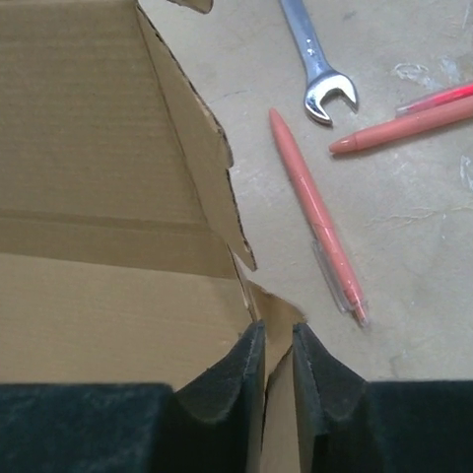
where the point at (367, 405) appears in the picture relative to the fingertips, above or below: Below
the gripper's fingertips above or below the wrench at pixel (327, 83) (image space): Below
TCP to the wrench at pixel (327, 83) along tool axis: 18 centimetres
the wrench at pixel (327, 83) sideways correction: Right 3 centimetres
